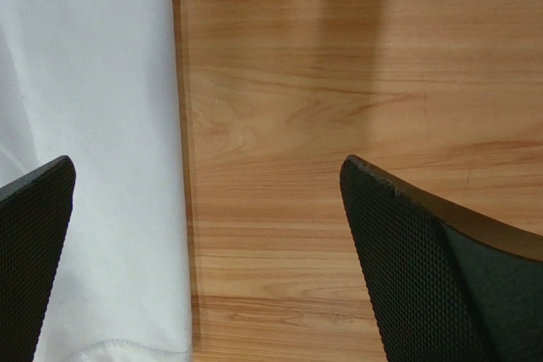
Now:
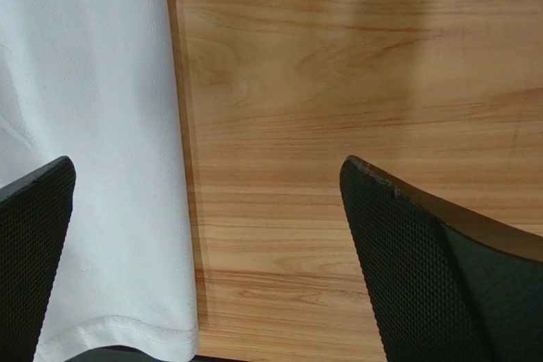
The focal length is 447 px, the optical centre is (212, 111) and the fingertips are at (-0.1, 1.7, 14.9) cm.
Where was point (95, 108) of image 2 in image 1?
[104, 149]
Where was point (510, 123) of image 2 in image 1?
[463, 170]
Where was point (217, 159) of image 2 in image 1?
[214, 198]
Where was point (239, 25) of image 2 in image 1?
[237, 85]
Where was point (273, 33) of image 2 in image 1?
[267, 92]
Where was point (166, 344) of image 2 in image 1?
out of view
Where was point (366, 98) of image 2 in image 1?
[345, 148]
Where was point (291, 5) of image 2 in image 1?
[282, 70]
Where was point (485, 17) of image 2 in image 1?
[441, 85]
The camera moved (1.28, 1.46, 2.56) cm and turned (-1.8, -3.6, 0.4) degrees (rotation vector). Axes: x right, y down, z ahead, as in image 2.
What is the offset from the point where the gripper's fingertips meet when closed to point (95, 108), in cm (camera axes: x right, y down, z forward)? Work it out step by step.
Same point in image 1: (104, 149)
Lens distortion: small
With the camera's turn undone = (104, 149) rotated by (1.8, 3.6, -0.4) degrees = (134, 135)
Disparity in x = 134 − 95 = 39 px
Pixels from centre = 134 − 212 = -78 px
Depth = (focal length × move right − pixels from centre × move ahead) ÷ disparity = (447 × 1.28 − (-78) × 2.56) ÷ 39 = (572.16 − (-199.68)) ÷ 39 = 771.84 ÷ 39 = 19.8 cm
Right of the camera = (x − centre x) × depth ÷ focal length = (95 − 212) × 19.8 ÷ 447 = -5.2 cm
Down from the camera = (y − centre y) × depth ÷ focal length = (108 − 111) × 19.8 ÷ 447 = -0.1 cm
From the fingertips = (right, down, depth) − fingertips = (-5.2, -0.1, 19.8) − (-0.1, 1.7, 14.9) = (-5.1, -1.8, 4.9) cm
Between the fingers? no
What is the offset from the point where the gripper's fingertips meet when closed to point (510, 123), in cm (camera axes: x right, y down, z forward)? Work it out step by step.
Same point in image 1: (463, 170)
Lens distortion: small
With the camera's turn undone = (463, 170) rotated by (1.8, 3.6, -0.4) degrees = (501, 156)
Disparity in y = 156 − 123 = 33 px
Pixels from centre = 156 − 111 = 45 px
Depth = (focal length × move down − pixels from centre × move ahead) ÷ disparity = (447 × 1.46 − 45 × 2.56) ÷ 33 = (652.62 − 115.2) ÷ 33 = 537.42 ÷ 33 = 16.3 cm
Right of the camera = (x − centre x) × depth ÷ focal length = (510 − 212) × 16.3 ÷ 447 = 10.9 cm
Down from the camera = (y − centre y) × depth ÷ focal length = (123 − 111) × 16.3 ÷ 447 = 0.4 cm
From the fingertips = (right, down, depth) − fingertips = (10.9, 0.4, 16.3) − (-0.1, 1.7, 14.9) = (11.0, -1.3, 1.4) cm
Between the fingers? no
